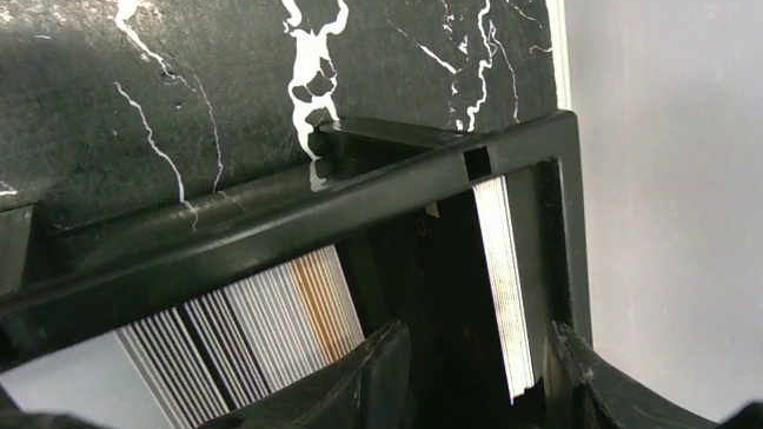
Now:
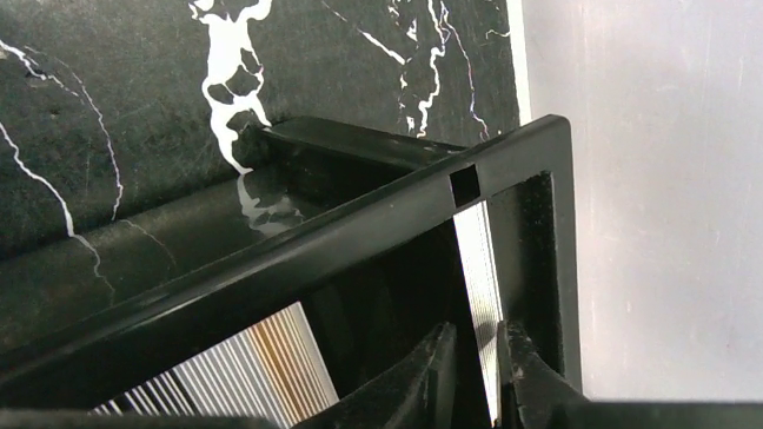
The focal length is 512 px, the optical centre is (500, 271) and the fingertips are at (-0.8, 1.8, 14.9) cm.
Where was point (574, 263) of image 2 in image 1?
[582, 247]
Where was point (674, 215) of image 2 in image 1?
[706, 220]
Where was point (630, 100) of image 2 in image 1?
[665, 112]
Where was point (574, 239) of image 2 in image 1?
[582, 225]
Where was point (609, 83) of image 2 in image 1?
[646, 95]
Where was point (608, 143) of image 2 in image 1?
[645, 153]
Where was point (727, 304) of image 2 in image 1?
[758, 308]
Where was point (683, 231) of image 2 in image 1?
[715, 236]
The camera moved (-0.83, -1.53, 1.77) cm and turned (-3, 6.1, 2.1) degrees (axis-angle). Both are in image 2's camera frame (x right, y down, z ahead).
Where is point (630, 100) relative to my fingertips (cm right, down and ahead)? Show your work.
Same point in image 1: (665, 112)
Lens distortion: small
Without the rotation = (665, 112) rotated by (3, -6.1, -2.1) degrees = (603, 82)
Shift in x = 603 − 630 = -27 px
Pixels from centre = 603 − 500 = 103 px
Depth = (focal length × move right − pixels from centre × move ahead) ÷ shift = (512 × (-0.83) − 103 × 1.77) ÷ (-27) = (-424.96 − 182.31) ÷ (-27) = -607.27 ÷ (-27) = 22.5 cm
Right of the camera = (x − centre x) × depth ÷ focal length = (630 − 500) × 22.5 ÷ 512 = 5.7 cm
Down from the camera = (y − centre y) × depth ÷ focal length = (100 − 271) × 22.5 ÷ 512 = -7.5 cm
From the fingertips = (right, down, depth) − fingertips = (5.7, -7.5, 22.5) − (-0.8, 1.8, 14.9) = (6.5, -9.3, 7.6) cm
Between the fingers? no
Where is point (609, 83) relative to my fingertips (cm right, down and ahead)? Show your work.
Same point in image 1: (646, 95)
Lens distortion: small
Without the rotation = (646, 95) rotated by (3, -6.1, -2.1) degrees = (584, 65)
Shift in x = 584 − 609 = -25 px
Pixels from centre = 584 − 500 = 84 px
Depth = (focal length × move right − pixels from centre × move ahead) ÷ shift = (512 × (-0.83) − 84 × 1.77) ÷ (-25) = (-424.96 − 148.68) ÷ (-25) = -573.64 ÷ (-25) = 22.9 cm
Right of the camera = (x − centre x) × depth ÷ focal length = (609 − 500) × 22.9 ÷ 512 = 4.9 cm
Down from the camera = (y − centre y) × depth ÷ focal length = (83 − 271) × 22.9 ÷ 512 = -8.4 cm
From the fingertips = (right, down, depth) − fingertips = (4.9, -8.4, 22.9) − (-0.8, 1.8, 14.9) = (5.7, -10.2, 8.0) cm
Between the fingers? no
